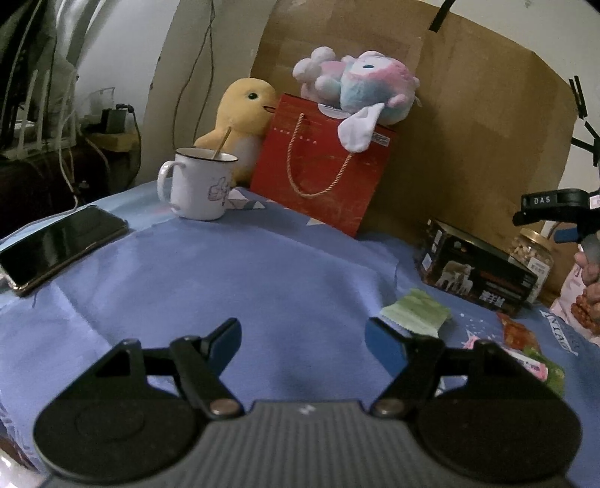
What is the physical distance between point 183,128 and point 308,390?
631 millimetres

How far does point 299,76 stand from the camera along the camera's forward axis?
395 mm

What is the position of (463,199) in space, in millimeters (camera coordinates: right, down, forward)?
(317, -118, 495)

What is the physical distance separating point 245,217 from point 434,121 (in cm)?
39.9

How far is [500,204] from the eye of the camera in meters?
0.47

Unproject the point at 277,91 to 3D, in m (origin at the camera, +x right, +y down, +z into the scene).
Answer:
(-0.062, -0.346, 0.504)

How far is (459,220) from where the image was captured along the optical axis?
0.51 meters

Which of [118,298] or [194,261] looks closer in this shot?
[118,298]

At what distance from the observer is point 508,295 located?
0.35m

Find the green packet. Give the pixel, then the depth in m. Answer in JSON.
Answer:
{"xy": [414, 312], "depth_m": 0.253}

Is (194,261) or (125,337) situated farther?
(194,261)

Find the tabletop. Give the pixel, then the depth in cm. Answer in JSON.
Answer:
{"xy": [225, 282], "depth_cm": 24.4}

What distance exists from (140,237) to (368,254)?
294mm

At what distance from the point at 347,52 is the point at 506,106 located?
0.34 metres

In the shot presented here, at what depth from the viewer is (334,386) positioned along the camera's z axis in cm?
17.4

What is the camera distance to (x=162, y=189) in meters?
0.29

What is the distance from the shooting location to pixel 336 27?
42.1 cm

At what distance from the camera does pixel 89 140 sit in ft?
1.29

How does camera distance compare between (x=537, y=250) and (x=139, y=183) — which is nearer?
(x=537, y=250)
